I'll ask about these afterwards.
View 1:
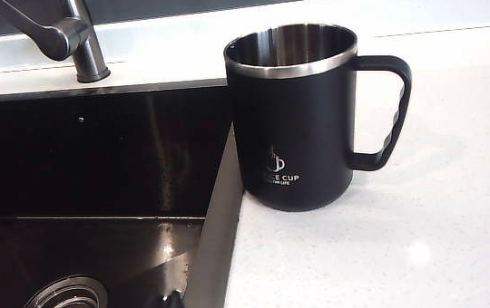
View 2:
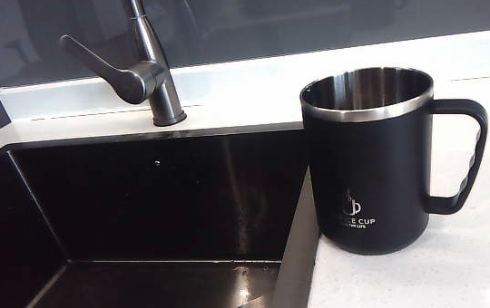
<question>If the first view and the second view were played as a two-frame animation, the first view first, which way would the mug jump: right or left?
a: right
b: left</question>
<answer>a</answer>
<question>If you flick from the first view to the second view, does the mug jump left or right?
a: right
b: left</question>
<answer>a</answer>
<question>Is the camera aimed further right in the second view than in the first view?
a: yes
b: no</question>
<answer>b</answer>
